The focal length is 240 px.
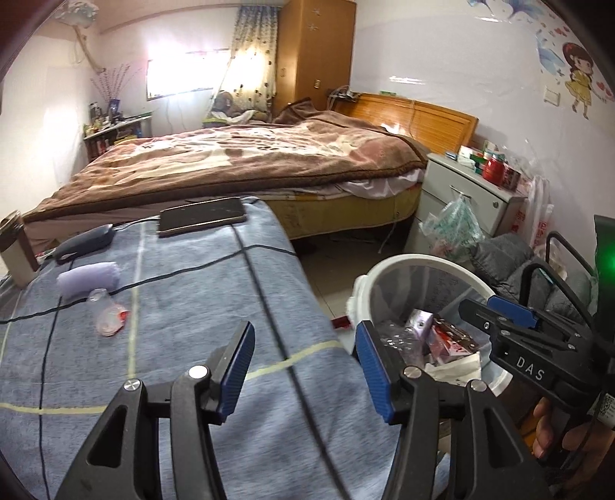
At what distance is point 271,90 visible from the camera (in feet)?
6.872

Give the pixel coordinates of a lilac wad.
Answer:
(88, 277)

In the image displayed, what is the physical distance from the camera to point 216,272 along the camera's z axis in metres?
0.278

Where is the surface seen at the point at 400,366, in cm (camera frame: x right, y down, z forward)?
(3.7, 3.8, 8.0)

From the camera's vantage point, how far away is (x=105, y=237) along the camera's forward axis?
0.296 m

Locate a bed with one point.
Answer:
[249, 160]

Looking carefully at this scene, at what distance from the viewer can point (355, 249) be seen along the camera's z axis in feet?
3.880

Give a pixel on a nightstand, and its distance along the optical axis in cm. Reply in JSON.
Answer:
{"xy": [462, 193], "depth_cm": 68.9}

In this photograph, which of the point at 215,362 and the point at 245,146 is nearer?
the point at 215,362

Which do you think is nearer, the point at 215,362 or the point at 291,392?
the point at 215,362

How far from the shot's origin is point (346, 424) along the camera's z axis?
156 mm

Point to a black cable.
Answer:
[269, 308]

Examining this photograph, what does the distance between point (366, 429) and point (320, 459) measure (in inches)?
1.74

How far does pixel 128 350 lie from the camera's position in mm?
184

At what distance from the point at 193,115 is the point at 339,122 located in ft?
5.631

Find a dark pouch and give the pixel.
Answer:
(85,242)

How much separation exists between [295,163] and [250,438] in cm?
89.0

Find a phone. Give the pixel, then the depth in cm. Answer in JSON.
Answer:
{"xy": [201, 220], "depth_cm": 36.5}

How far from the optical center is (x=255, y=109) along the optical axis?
2217mm

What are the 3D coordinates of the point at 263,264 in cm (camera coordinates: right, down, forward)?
(-4.9, -0.2, 28.4)

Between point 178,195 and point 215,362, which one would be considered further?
point 178,195

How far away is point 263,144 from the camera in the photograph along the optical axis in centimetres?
115.0

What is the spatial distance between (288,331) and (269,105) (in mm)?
2780
